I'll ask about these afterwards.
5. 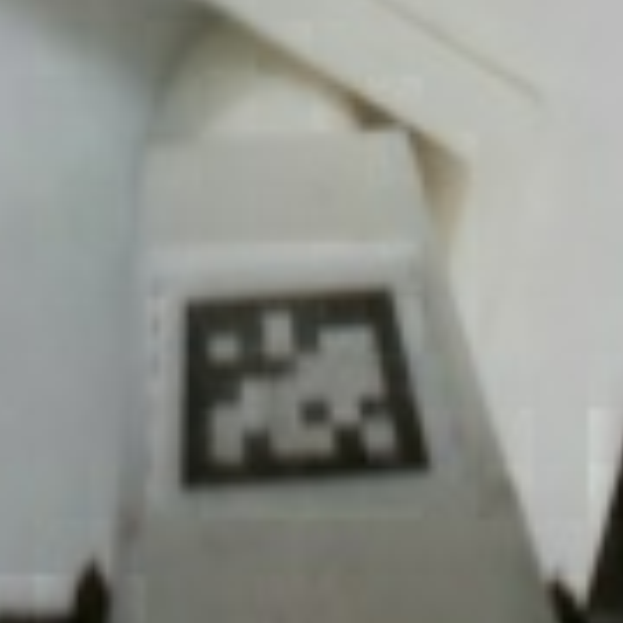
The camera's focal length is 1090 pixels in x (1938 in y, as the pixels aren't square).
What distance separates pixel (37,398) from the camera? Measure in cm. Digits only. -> 15.9
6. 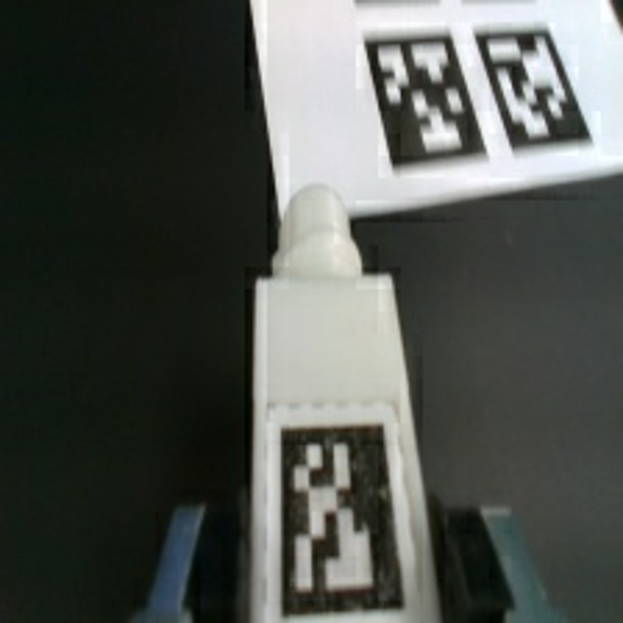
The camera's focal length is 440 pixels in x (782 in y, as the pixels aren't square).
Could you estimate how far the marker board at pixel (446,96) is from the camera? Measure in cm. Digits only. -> 20.9
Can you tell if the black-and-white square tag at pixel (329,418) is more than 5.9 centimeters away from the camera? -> Yes
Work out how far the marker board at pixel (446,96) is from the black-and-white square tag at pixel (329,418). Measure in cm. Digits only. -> 15.4
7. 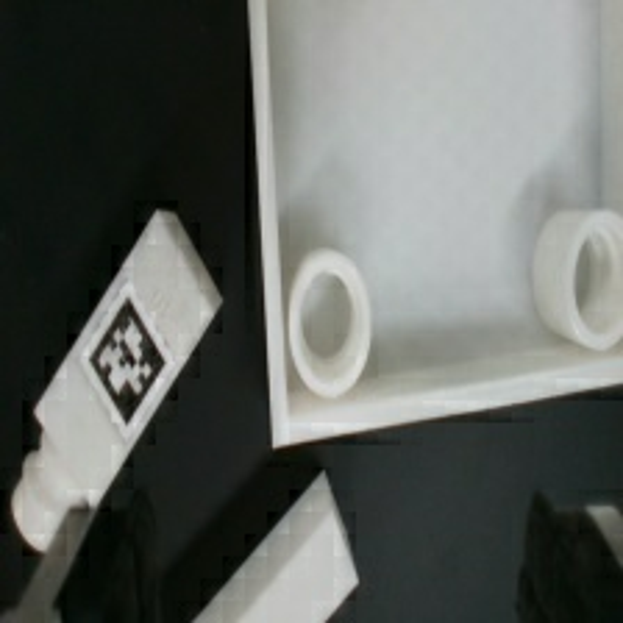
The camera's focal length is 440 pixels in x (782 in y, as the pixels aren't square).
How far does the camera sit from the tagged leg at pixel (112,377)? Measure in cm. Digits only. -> 16.7
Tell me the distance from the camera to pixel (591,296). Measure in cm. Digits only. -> 20.1
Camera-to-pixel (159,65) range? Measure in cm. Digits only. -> 18.8
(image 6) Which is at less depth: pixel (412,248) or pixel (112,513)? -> pixel (112,513)
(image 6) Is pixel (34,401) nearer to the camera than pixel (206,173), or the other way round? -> pixel (34,401)
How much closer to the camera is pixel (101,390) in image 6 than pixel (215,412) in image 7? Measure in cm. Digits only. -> 5.8
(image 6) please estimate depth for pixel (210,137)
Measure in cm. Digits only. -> 17.9
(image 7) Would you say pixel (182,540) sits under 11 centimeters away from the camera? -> No
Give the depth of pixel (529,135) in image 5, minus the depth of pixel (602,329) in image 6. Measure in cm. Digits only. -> -5.0
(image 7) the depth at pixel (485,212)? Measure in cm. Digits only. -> 20.4
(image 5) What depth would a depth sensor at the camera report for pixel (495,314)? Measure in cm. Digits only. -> 13.6
